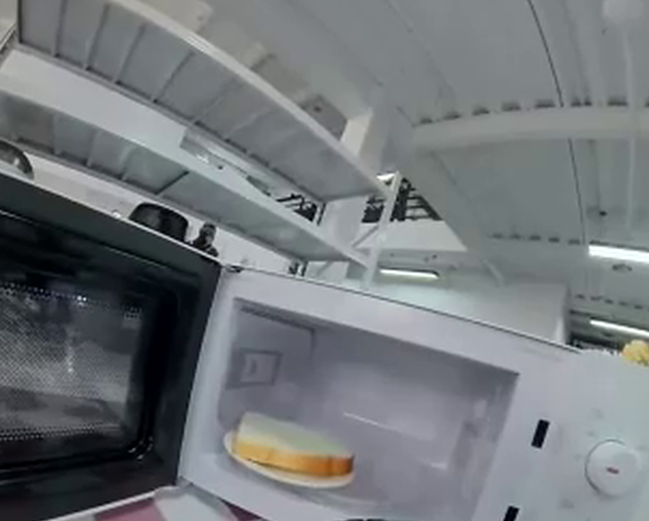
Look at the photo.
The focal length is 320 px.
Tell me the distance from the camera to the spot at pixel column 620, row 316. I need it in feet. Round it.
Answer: 12 feet
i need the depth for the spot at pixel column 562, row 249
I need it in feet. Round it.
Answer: 11 feet
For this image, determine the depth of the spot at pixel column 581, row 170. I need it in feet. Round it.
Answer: 7 feet
